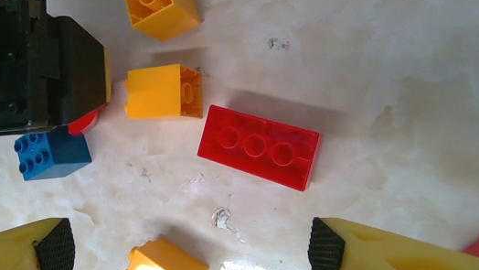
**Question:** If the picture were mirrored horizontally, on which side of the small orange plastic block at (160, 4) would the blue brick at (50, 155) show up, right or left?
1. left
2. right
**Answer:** 2

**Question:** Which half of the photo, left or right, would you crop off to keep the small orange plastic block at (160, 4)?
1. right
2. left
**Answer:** 1

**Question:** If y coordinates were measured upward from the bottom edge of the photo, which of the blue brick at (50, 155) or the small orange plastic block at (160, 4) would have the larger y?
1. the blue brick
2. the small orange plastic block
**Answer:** 2

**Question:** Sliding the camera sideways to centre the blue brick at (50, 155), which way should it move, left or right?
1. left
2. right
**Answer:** 1

